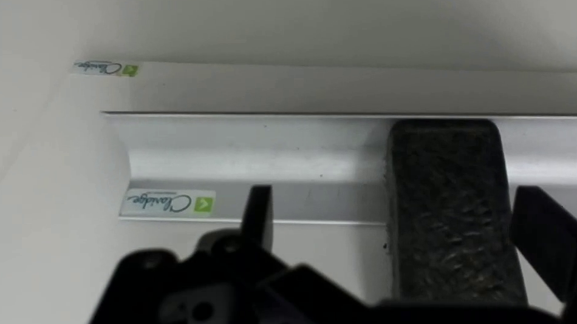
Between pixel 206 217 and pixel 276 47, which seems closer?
pixel 206 217

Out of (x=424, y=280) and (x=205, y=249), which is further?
(x=424, y=280)

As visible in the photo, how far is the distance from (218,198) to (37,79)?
185 mm

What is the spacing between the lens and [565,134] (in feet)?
0.69

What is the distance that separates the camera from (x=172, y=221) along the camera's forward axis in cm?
24.6

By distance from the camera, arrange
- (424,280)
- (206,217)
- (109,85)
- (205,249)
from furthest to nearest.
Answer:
(109,85) → (206,217) → (424,280) → (205,249)

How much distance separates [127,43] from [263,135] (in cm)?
18.5

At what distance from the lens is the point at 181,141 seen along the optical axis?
0.24 m

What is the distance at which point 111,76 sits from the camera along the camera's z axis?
1.054 feet

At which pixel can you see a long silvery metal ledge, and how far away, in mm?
[291,159], 242 mm

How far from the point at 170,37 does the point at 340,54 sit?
0.440 feet

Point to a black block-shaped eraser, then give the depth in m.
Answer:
(453, 212), 0.186 m

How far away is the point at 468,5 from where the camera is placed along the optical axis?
352 millimetres

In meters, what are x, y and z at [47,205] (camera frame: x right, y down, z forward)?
(-0.138, 0.025, 0.261)

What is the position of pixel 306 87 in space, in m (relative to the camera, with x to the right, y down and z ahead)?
(0.012, -0.051, 0.301)

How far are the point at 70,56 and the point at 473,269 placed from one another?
12.68 inches

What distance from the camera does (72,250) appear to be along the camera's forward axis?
243 mm

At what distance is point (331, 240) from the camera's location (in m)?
0.23

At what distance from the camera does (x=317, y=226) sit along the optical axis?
237mm
